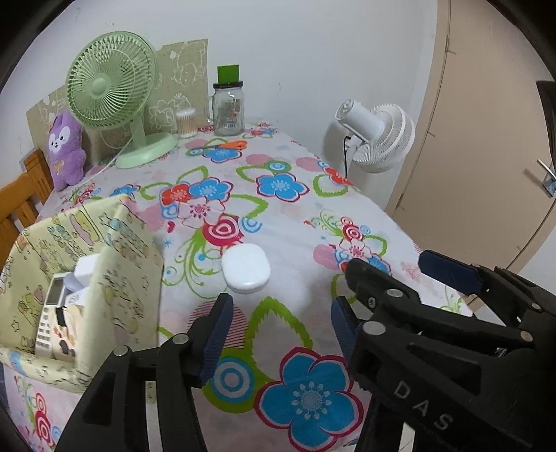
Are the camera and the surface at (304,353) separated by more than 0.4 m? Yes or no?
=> No.
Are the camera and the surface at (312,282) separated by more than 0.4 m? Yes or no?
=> No.
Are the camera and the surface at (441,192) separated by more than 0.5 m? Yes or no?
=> Yes.
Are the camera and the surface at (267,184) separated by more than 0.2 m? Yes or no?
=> Yes.
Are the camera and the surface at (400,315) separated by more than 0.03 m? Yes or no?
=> Yes.
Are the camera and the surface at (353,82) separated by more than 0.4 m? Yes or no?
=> Yes.
